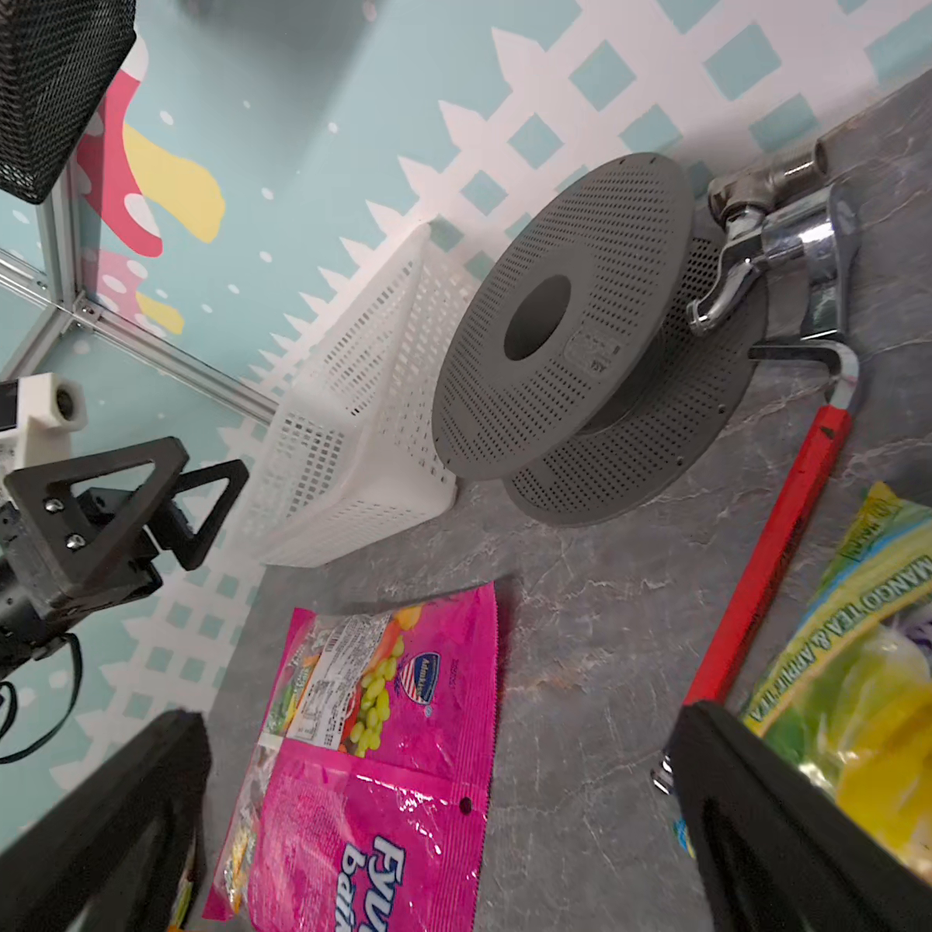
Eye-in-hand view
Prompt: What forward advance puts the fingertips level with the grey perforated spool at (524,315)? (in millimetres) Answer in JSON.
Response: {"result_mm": 281}

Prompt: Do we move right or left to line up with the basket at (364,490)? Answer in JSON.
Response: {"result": "left"}

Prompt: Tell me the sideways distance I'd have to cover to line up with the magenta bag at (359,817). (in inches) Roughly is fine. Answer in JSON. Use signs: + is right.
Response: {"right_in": -2}

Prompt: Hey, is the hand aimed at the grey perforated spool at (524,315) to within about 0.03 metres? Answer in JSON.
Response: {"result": false}

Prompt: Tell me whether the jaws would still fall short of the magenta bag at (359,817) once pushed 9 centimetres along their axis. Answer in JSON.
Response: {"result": true}

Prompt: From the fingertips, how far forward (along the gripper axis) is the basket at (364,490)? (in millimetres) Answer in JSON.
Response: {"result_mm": 273}

